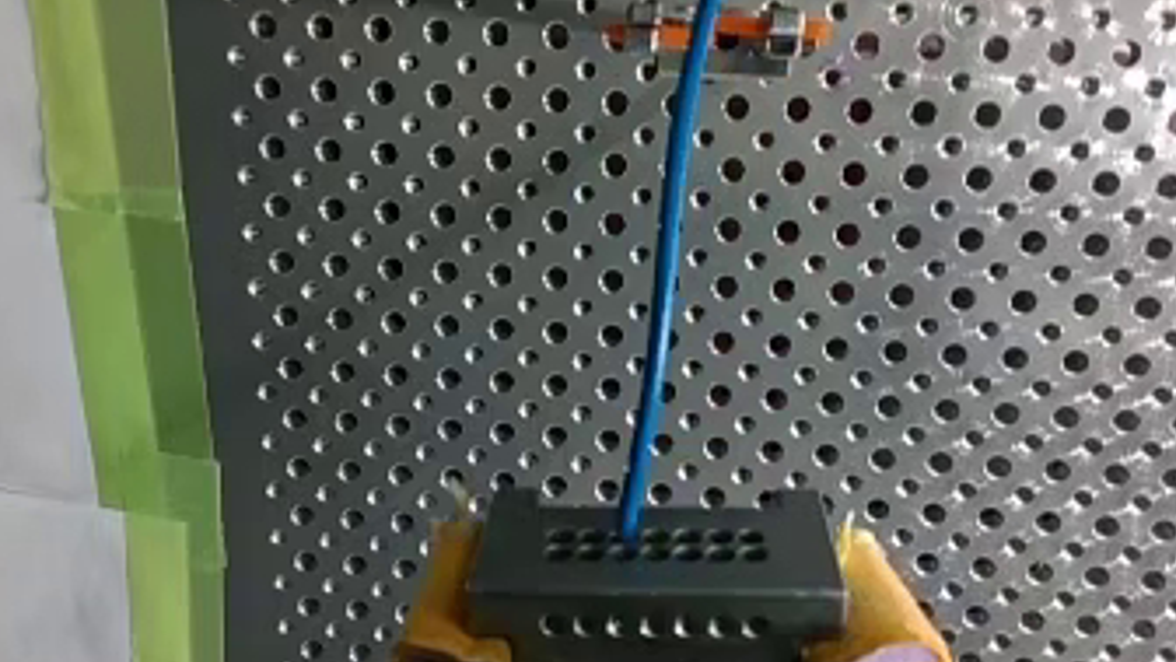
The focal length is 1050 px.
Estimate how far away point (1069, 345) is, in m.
0.36
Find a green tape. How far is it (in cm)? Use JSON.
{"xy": [99, 15], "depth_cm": 36.0}
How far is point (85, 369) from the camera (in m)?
0.40
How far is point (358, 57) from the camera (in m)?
0.36
